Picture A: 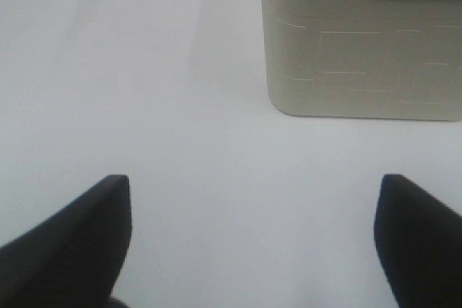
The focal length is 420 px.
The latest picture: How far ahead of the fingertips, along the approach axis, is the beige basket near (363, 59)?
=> 239 millimeters
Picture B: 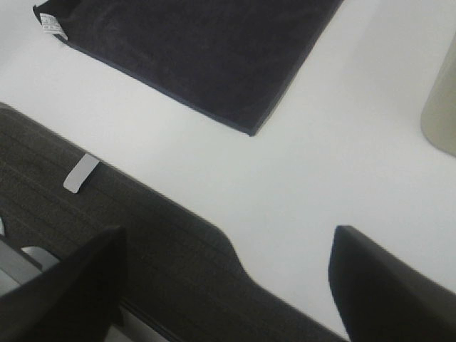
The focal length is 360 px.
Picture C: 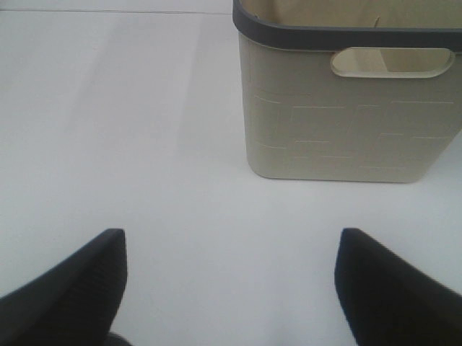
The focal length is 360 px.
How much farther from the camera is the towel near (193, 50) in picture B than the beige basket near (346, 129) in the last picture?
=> 78 millimeters
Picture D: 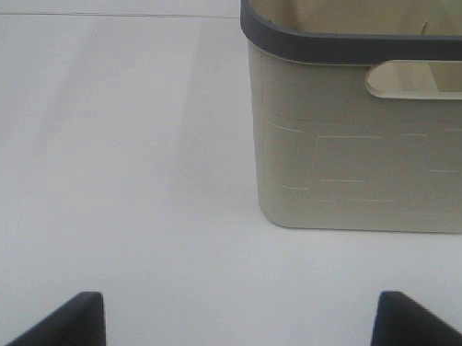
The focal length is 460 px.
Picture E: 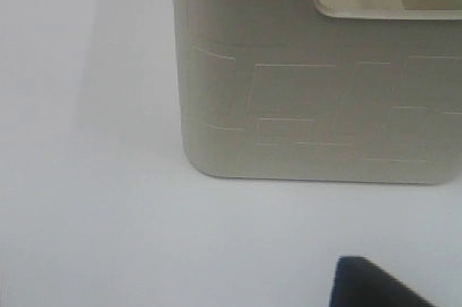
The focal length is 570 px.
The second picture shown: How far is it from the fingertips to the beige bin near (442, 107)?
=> 289 millimeters
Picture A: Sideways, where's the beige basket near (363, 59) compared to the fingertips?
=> 98 millimeters to the right
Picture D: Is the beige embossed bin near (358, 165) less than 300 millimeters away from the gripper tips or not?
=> yes
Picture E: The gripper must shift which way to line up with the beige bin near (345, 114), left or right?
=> right
